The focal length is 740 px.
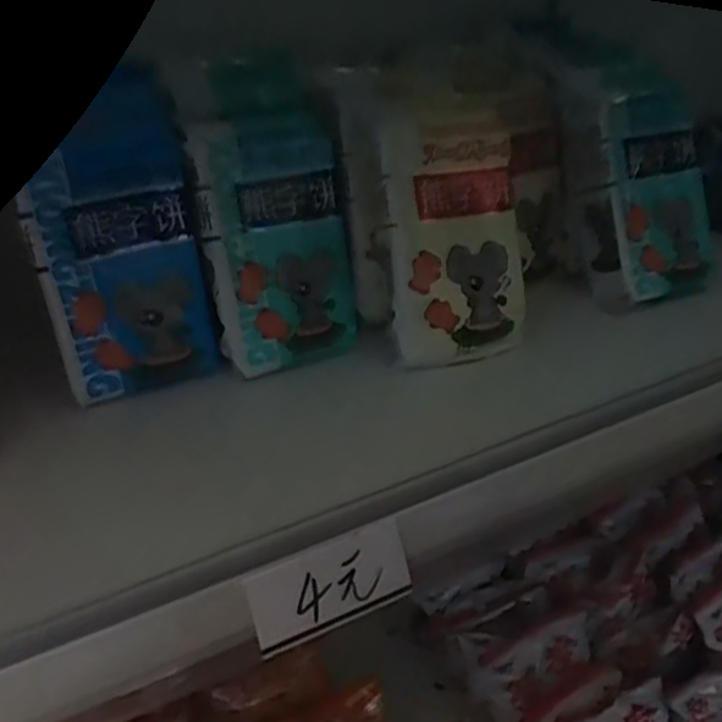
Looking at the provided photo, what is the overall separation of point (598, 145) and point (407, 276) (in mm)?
162

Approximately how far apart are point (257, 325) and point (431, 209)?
0.405 ft

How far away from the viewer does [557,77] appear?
20.01 inches

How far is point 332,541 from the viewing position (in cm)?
33.3

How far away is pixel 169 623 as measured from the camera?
30.5 cm

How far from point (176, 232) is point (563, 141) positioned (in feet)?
0.893

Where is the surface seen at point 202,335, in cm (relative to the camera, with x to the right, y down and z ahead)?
(-9.3, -1.5, 43.2)

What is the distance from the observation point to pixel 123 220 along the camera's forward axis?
40.1 cm

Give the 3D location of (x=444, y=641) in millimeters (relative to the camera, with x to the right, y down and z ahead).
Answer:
(93, 313, 826)

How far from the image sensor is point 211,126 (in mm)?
413

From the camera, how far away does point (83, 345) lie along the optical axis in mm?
407

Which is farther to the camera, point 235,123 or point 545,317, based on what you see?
point 545,317

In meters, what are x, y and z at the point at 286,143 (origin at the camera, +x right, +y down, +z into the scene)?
(-0.044, -0.128, 0.438)

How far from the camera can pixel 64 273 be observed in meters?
0.391

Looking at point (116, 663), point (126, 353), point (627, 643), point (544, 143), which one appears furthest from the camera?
point (627, 643)

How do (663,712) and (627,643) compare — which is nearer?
(663,712)

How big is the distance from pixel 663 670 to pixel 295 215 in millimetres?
621

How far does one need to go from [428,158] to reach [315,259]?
0.294ft

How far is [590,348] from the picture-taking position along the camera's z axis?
0.546 meters

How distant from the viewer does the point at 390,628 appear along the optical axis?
2.722 ft

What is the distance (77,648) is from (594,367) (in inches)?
15.97

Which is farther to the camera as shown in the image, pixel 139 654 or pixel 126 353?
pixel 126 353

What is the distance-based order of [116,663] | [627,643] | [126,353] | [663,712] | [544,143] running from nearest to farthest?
1. [116,663]
2. [126,353]
3. [544,143]
4. [663,712]
5. [627,643]
